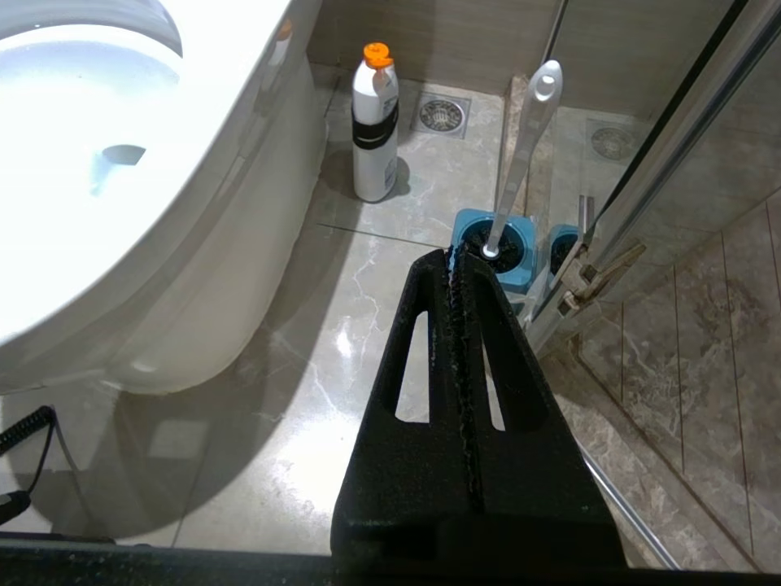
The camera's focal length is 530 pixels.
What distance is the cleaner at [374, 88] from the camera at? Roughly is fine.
65 centimeters
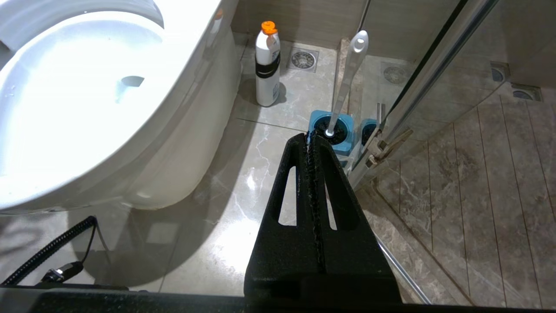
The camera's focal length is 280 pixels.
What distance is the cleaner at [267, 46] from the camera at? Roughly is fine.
65 centimeters
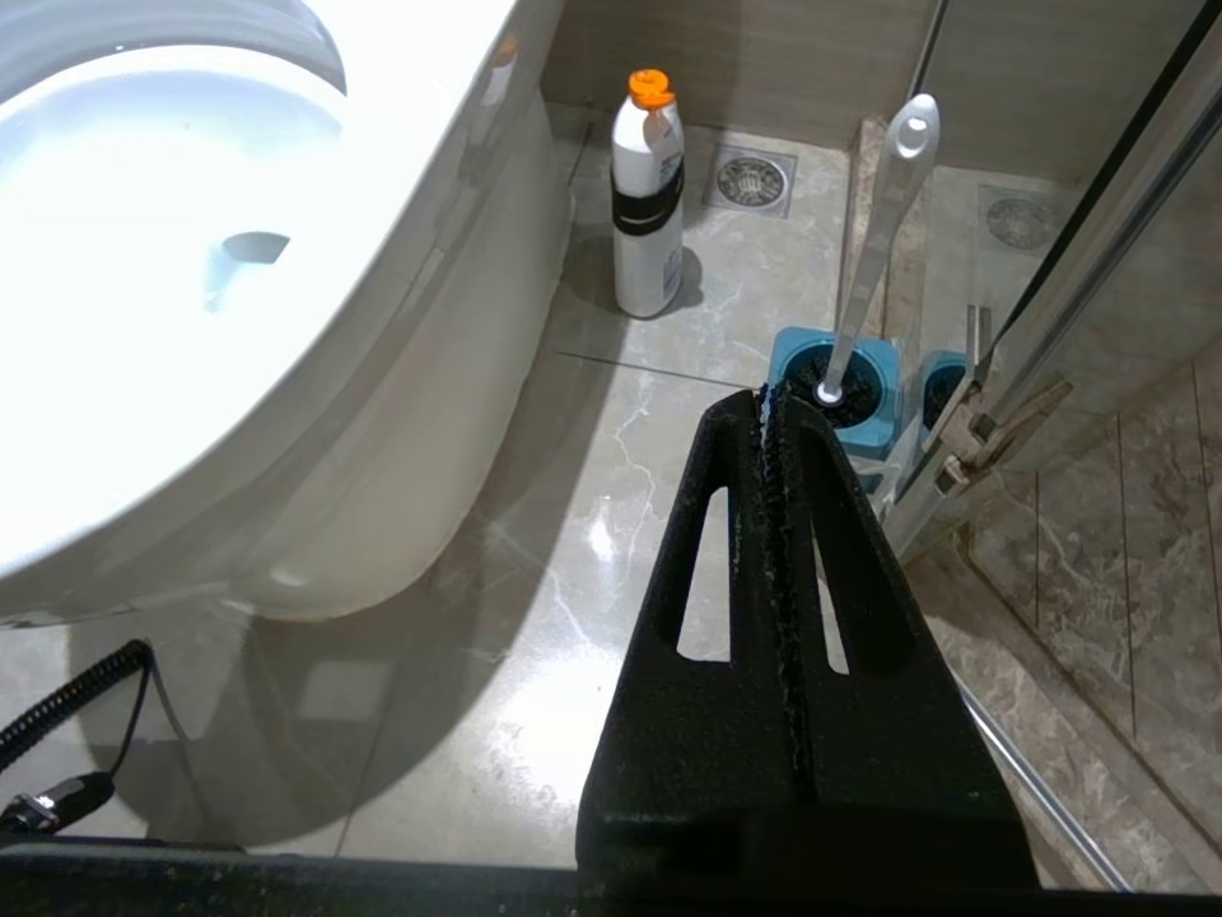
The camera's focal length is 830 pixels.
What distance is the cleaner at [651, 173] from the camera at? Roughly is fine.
68 centimeters
